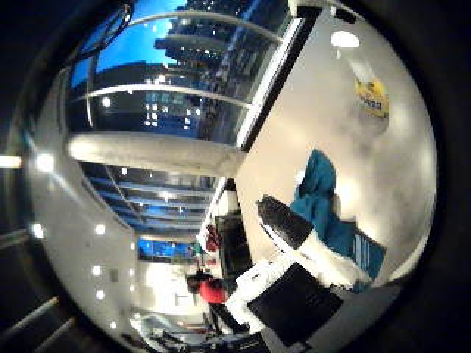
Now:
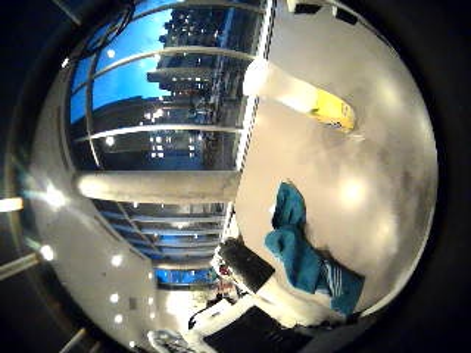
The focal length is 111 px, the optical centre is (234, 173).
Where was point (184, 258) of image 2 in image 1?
[168, 230]
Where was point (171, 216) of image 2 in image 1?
[159, 186]
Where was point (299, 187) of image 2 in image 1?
[329, 157]
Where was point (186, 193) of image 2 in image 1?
[181, 161]
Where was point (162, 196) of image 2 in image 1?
[155, 161]
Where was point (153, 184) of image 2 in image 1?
[147, 147]
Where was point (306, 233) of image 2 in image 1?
[333, 203]
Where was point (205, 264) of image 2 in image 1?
[188, 237]
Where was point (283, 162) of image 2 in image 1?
[313, 132]
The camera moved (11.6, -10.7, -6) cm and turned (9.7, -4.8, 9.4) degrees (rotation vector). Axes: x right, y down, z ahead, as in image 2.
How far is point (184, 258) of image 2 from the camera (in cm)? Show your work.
In image 1: (168, 230)
Lens distortion: too large to triangulate
Depth by eye ≈ 455.6 cm
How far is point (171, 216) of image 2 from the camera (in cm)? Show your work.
In image 1: (159, 186)
Lens distortion: too large to triangulate
Depth by eye ≈ 301.0 cm
